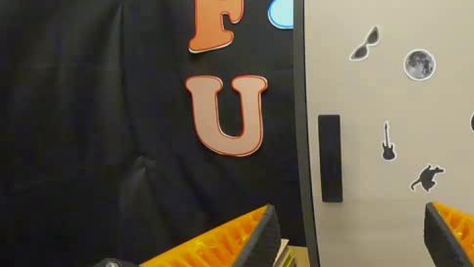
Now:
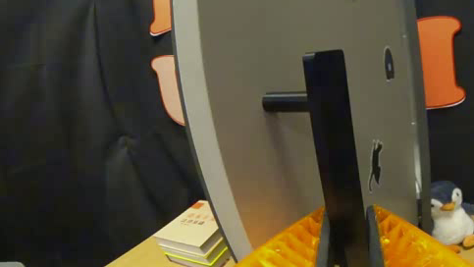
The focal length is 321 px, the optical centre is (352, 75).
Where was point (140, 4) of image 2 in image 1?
[177, 15]
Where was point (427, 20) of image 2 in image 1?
out of view
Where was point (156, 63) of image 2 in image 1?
[192, 82]
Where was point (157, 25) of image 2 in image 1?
[199, 41]
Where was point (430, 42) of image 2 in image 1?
out of view
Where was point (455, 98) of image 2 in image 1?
out of view
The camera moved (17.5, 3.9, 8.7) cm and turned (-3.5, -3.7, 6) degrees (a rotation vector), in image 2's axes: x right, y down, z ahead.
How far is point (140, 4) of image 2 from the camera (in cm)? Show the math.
Match in image 1: (177, 15)
Lens distortion: too large to triangulate
Depth ≈ 96.4 cm
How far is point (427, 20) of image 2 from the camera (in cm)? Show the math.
Match in image 1: out of view, so can't triangulate
Depth ≈ 85.0 cm
